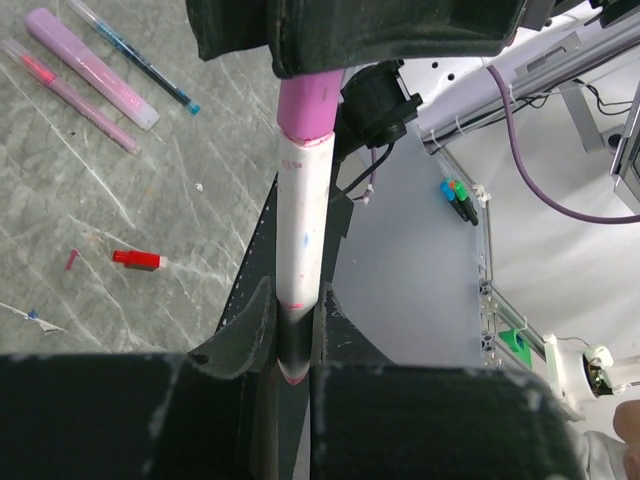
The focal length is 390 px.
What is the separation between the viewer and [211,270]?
0.367 metres

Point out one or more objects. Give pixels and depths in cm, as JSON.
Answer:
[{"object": "cap", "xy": [310, 101], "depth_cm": 7.4}]

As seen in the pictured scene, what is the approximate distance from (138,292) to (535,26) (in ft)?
1.007

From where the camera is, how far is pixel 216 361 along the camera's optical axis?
73 mm

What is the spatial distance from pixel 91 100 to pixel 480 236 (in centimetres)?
79.0

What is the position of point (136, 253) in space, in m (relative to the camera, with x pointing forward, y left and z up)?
(0.312, 0.146, -0.009)

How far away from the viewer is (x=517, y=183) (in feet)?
3.291

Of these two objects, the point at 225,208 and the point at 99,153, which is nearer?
the point at 99,153

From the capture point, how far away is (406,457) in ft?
0.095

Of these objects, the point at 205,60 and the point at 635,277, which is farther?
the point at 635,277

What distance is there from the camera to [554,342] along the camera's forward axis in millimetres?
880

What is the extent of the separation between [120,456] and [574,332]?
182.1cm

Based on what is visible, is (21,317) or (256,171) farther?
(256,171)

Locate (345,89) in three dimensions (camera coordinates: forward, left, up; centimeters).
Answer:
(46.6, -3.2, 18.3)

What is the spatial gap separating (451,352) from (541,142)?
1.894ft

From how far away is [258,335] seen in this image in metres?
0.089

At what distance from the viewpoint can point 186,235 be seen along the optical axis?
1.181 ft

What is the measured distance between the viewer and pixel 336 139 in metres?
0.508
